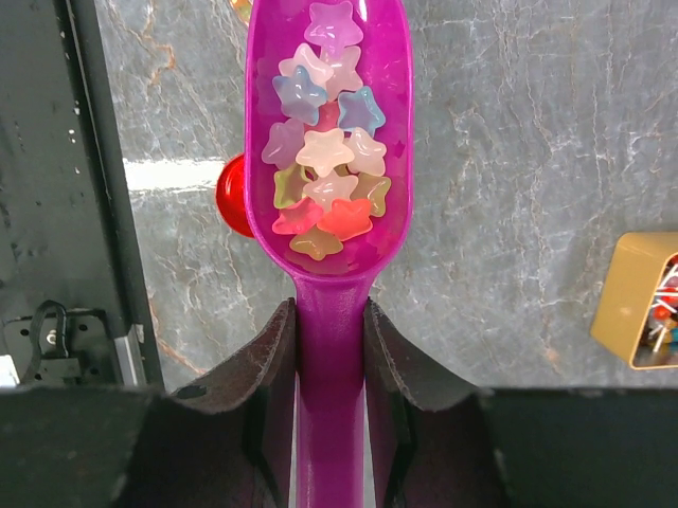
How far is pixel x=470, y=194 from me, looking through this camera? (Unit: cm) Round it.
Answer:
34
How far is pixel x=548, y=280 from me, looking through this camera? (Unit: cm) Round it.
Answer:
38
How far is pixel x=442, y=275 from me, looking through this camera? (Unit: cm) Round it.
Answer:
36
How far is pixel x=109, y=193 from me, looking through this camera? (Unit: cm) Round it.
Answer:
29
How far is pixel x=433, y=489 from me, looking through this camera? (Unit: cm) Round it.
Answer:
5
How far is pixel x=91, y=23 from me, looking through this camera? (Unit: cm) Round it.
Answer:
25
